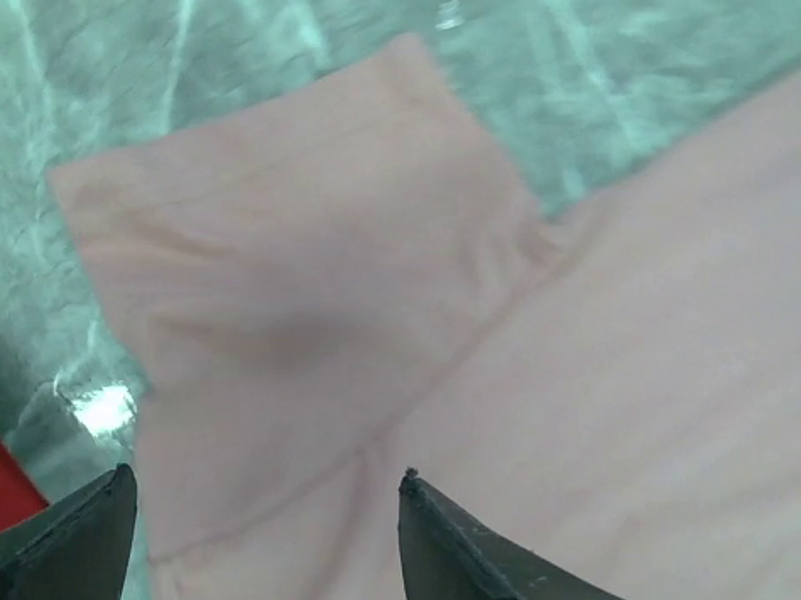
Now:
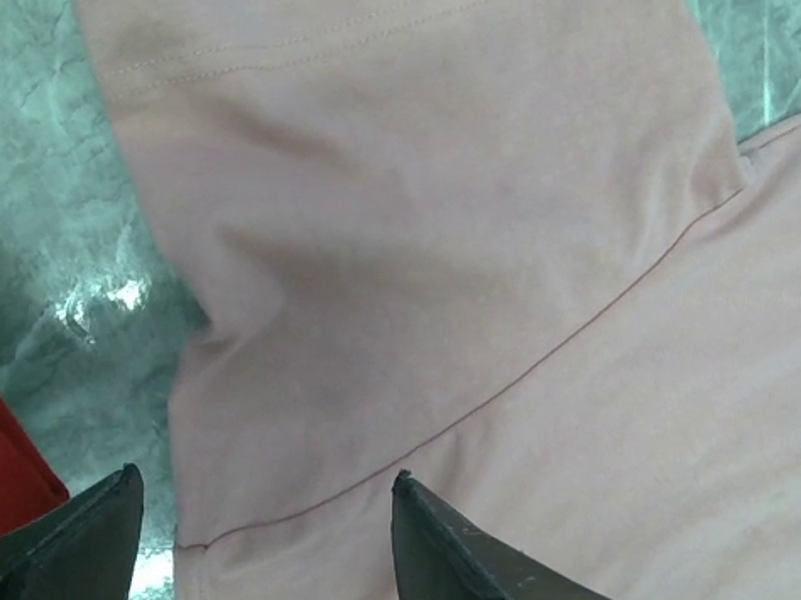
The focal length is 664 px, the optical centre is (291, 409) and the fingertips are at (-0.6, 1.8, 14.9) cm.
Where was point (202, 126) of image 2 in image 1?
[139, 245]
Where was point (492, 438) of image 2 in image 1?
[390, 457]
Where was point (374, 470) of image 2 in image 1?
[298, 491]
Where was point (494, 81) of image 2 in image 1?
[353, 192]
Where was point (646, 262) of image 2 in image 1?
[490, 310]
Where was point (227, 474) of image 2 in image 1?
[183, 499]
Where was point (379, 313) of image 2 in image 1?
[288, 366]
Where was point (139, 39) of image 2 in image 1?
[91, 192]
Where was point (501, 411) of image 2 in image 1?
[394, 434]
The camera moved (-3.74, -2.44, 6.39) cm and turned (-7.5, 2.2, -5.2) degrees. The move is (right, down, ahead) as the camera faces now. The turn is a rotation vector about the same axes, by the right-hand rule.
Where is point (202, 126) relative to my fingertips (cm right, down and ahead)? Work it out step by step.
Same point in image 1: (139, 245)
Lens distortion: small
Without the rotation = (139, 245) rotated by (7.5, -2.2, 5.2) degrees = (125, 132)
Shift in x = 125 − 202 = -77 px
Pixels from centre = 125 − 291 = -166 px
Depth = (focal length × move right − pixels from centre × move ahead) ÷ shift = (664 × (-3.74) − (-166) × 6.39) ÷ (-77) = (-2483.36 − (-1060.74)) ÷ (-77) = -1422.62 ÷ (-77) = 18.5 cm
Right of the camera = (x − centre x) × depth ÷ focal length = (202 − 291) × 18.5 ÷ 664 = -2.5 cm
Down from the camera = (y − centre y) × depth ÷ focal length = (126 − 409) × 18.5 ÷ 664 = -7.9 cm
Offset = (right, down, depth) − fingertips = (-2.5, -7.9, 18.5) − (-0.6, 1.8, 14.9) = (-1.9, -9.7, 3.6) cm
Between the fingers? no
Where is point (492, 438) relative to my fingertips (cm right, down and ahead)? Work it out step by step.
Same point in image 1: (390, 457)
Lens distortion: small
Without the rotation = (390, 457) rotated by (7.5, -2.2, 5.2) degrees = (363, 378)
Shift in x = 363 − 492 = -129 px
Pixels from centre = 363 − 291 = 72 px
Depth = (focal length × move right − pixels from centre × move ahead) ÷ shift = (664 × (-3.74) − 72 × 6.39) ÷ (-129) = (-2483.36 − 460.08) ÷ (-129) = -2943.44 ÷ (-129) = 22.8 cm
Right of the camera = (x − centre x) × depth ÷ focal length = (492 − 291) × 22.8 ÷ 664 = 6.9 cm
Down from the camera = (y − centre y) × depth ÷ focal length = (438 − 409) × 22.8 ÷ 664 = 1.0 cm
Offset = (right, down, depth) − fingertips = (6.9, 1.0, 22.8) − (-0.6, 1.8, 14.9) = (7.5, -0.8, 7.9) cm
Between the fingers? no
